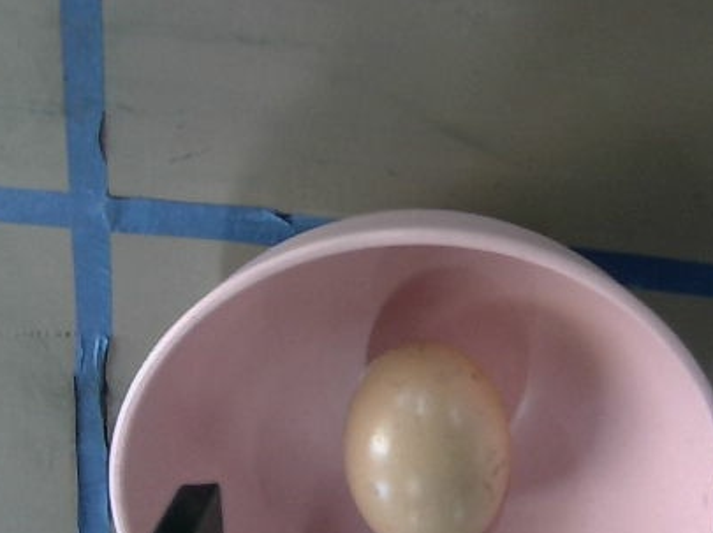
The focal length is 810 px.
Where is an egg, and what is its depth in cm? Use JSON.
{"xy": [426, 437], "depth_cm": 19.2}
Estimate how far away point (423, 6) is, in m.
0.193
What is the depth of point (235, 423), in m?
0.212
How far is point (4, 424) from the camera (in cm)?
23.8
